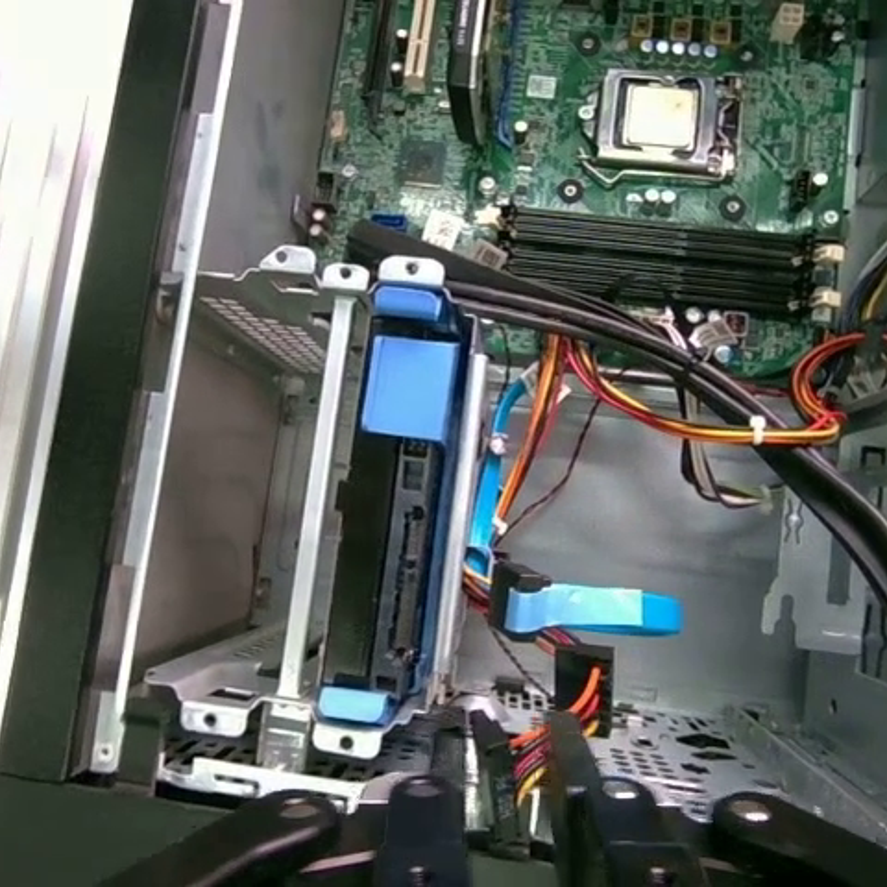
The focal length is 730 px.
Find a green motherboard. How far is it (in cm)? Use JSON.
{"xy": [398, 165], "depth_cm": 34.9}
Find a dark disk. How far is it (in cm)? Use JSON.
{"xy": [570, 189], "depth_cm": 34.2}
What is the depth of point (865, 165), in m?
0.337
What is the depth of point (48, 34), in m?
0.391
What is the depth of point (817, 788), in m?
0.219
